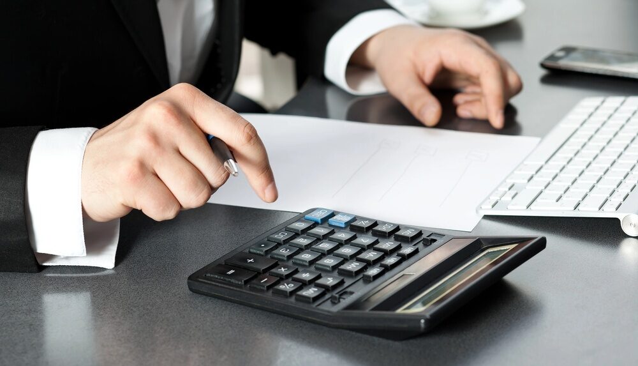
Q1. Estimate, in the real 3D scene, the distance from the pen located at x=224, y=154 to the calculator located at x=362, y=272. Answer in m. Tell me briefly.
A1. Straight line: 0.118 m.

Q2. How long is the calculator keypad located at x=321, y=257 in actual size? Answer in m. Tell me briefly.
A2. around 0.135 m

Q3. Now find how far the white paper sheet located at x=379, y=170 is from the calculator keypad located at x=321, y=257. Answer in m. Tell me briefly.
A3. Just about 0.167 m.

